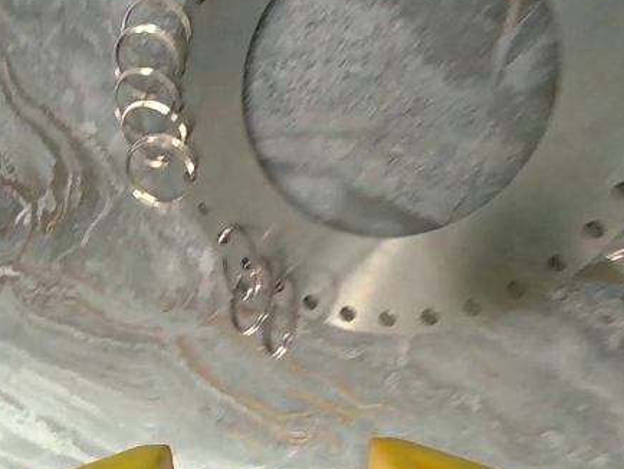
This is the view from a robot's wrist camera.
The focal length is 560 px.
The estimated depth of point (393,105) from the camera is 6.3 inches.
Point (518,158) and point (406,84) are 1.4 inches apart.
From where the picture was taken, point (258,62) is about 6.8 inches away.
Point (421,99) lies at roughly 6.2 inches from the camera.
